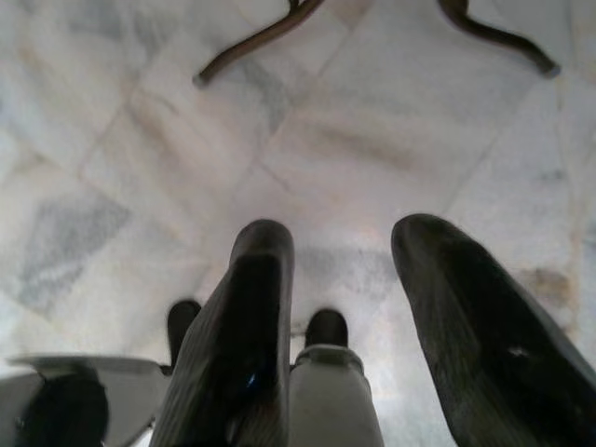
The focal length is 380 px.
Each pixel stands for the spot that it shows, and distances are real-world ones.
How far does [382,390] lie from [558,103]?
0.572 meters

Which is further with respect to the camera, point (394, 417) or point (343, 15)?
point (343, 15)

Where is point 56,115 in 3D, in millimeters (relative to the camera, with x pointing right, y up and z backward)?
(-456, 197, -706)

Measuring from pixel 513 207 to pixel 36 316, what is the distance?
2.789 ft

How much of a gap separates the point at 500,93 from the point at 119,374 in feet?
2.297

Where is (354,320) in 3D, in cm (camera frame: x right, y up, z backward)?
(9.3, -16.7, -62.5)

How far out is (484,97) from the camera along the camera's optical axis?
2.137ft

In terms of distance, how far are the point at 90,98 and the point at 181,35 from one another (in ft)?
0.677

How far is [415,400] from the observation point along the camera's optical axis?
607mm

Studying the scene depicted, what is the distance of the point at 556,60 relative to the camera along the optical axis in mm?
654

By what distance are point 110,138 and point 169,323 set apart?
35.5 centimetres

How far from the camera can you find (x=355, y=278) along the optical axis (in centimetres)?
63.1

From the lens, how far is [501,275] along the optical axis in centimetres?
6.9

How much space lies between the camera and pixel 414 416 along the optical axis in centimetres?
60.4

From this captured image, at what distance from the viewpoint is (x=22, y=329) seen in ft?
2.180

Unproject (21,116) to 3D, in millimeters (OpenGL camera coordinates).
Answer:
(-524, 196, -711)

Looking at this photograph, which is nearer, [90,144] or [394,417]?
[394,417]

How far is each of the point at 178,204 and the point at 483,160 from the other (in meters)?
0.535

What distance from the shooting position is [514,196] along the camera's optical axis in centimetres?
63.5

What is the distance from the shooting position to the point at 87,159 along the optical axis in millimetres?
690
